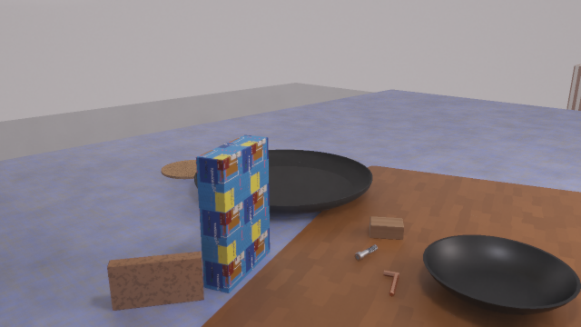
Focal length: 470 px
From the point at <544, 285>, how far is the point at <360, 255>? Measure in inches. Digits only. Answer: 7
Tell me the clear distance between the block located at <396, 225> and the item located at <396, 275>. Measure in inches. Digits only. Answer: 3
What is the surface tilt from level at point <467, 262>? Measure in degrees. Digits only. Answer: 28
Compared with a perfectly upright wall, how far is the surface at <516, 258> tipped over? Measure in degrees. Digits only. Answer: 49
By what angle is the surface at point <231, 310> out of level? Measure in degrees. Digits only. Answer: 0
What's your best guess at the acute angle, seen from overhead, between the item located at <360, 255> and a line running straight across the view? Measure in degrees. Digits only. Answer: 45
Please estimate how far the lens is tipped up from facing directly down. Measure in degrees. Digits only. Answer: 73
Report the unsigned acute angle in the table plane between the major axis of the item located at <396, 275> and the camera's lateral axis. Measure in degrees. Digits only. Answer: 71
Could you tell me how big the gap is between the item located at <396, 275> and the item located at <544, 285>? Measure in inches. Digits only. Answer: 1
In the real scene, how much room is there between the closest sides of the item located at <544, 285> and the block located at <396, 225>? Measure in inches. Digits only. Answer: 2
